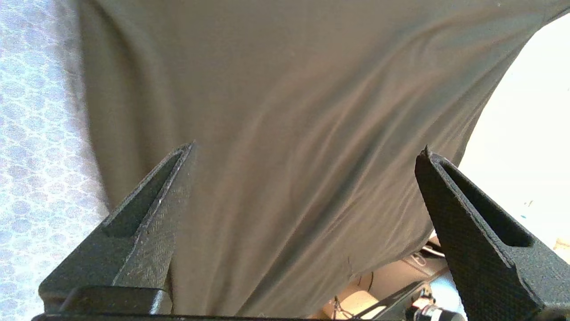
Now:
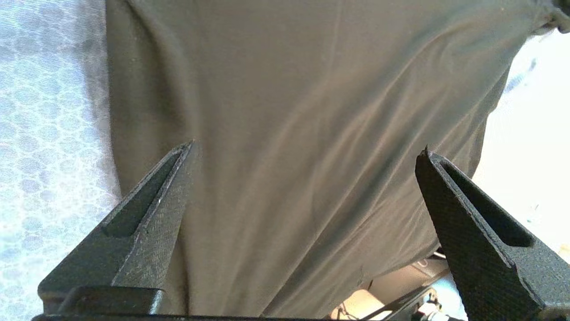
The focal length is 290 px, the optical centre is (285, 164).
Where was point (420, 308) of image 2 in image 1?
[414, 303]
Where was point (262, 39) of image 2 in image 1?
[230, 39]
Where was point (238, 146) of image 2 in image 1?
[213, 136]
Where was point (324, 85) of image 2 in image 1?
[295, 80]
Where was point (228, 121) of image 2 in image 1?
[202, 113]
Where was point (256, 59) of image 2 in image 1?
[226, 56]
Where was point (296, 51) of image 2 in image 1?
[265, 48]
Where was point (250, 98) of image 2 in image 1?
[222, 92]
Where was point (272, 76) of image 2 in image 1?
[242, 71]
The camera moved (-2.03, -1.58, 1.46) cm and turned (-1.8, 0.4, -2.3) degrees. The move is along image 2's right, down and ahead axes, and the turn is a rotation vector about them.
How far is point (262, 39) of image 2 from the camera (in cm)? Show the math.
In image 1: (230, 39)
Lens distortion: small
With the camera's turn undone = (230, 39) rotated by (1.8, -0.4, 2.3) degrees = (232, 26)
Shift in x = 232 - 262 = -30 px
Pixels from centre = 232 - 285 = -53 px
Depth = (focal length × move right - pixels from centre × move ahead) / shift = (290 × (-2.03) - (-53) × 1.46) / (-30) = (-588.7 - (-77.38)) / (-30) = -511.32 / (-30) = 17.0 cm
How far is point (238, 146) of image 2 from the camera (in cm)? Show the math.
In image 1: (213, 136)
Lens distortion: small
With the camera's turn undone = (213, 136) rotated by (1.8, -0.4, 2.3) degrees = (212, 124)
Shift in x = 212 - 238 = -26 px
Pixels from centre = 212 - 285 = -73 px
Depth = (focal length × move right - pixels from centre × move ahead) / shift = (290 × (-2.03) - (-73) × 1.46) / (-26) = (-588.7 - (-106.58)) / (-26) = -482.12 / (-26) = 18.5 cm
